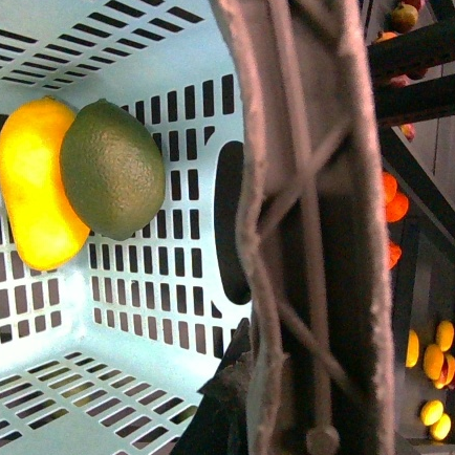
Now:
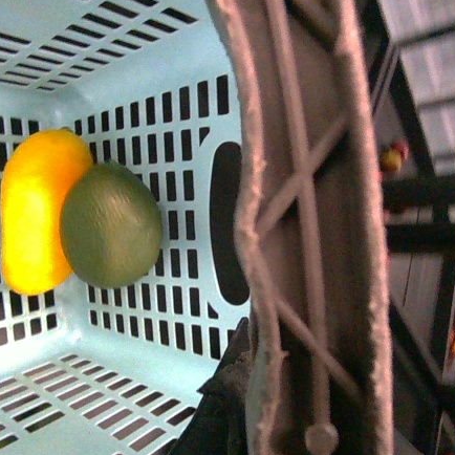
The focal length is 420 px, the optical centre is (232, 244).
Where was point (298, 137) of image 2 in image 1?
moved
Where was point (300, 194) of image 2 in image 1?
moved
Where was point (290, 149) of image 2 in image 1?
moved
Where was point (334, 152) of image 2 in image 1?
on the gripper
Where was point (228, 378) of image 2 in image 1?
on the gripper
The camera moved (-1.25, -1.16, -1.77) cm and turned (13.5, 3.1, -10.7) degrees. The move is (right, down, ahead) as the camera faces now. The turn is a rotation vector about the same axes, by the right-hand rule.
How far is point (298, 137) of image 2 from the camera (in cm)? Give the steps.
Same point in image 1: it moved, so can't triangulate
Estimated depth ≈ 6.6 cm
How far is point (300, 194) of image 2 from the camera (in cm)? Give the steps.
Same point in image 1: it moved, so can't triangulate
Estimated depth ≈ 6.7 cm
